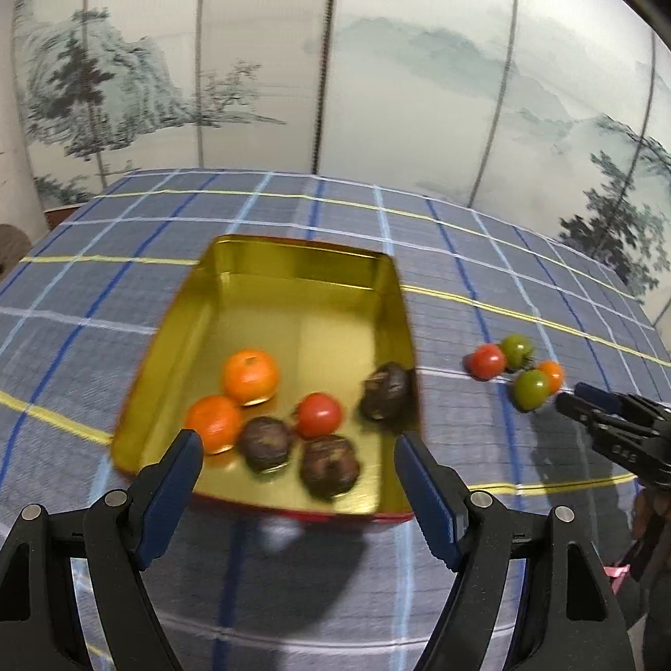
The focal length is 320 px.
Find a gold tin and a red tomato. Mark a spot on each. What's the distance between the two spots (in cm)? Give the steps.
Gold tin: at (296, 258), depth ≈ 30.2 cm
Red tomato: at (319, 414), depth ≈ 19.7 cm
Difference in the image plane ≈ 13.1 cm
Depth difference = 30.2 − 19.7 = 10.5 cm
Straight-line distance = √(difference in the image plane² + depth difference²) = √(13.1² + 10.5²) = 16.8 cm
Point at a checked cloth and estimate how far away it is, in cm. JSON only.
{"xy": [53, 362], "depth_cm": 23.6}
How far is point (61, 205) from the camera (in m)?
1.155
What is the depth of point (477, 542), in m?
0.054
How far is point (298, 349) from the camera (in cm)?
26.4
